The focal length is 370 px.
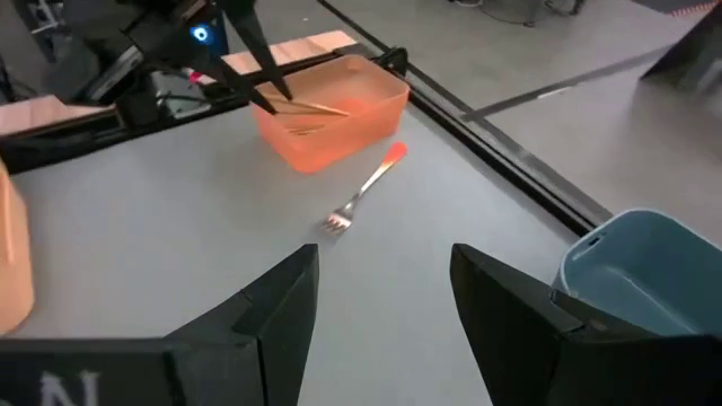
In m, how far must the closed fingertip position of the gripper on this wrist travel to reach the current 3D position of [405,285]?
0.263

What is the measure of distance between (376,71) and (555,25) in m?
3.022

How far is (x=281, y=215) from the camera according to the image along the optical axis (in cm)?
41.6

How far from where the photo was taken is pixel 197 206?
41.9cm

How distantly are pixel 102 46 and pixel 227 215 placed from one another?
230 millimetres

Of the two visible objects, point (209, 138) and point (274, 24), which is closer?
point (209, 138)

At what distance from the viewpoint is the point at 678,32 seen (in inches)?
111.59

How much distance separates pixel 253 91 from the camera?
23.8 cm

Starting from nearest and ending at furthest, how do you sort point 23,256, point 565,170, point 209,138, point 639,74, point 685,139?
point 23,256, point 209,138, point 565,170, point 685,139, point 639,74

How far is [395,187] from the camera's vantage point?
45.2 centimetres

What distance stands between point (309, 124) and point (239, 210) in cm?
15.7

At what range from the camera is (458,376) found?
305mm

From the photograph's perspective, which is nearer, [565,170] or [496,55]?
[565,170]

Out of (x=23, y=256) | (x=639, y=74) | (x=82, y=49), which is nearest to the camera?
(x=82, y=49)

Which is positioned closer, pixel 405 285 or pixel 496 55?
pixel 405 285

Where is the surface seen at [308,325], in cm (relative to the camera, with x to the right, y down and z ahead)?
(-1.2, 3.1, 9.0)

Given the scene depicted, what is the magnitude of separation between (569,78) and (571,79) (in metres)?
0.016

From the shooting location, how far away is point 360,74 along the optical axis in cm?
55.6

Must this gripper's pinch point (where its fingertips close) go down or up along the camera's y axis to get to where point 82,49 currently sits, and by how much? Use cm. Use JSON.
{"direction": "up", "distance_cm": 10.1}

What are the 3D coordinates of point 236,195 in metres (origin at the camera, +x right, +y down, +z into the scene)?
(-0.145, -0.004, 0.434)

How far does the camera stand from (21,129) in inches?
19.43

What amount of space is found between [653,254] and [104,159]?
24.70 inches

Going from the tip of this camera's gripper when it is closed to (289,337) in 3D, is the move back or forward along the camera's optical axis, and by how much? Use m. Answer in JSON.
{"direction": "back", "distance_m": 0.037}

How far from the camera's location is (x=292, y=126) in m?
0.490

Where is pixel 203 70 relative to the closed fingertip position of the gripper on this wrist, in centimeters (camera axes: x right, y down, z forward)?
(-10.5, -9.7, 11.4)

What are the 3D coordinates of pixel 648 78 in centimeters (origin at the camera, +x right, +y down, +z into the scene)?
(187.2, -77.9, 234.0)

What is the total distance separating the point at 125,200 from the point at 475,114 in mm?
1873
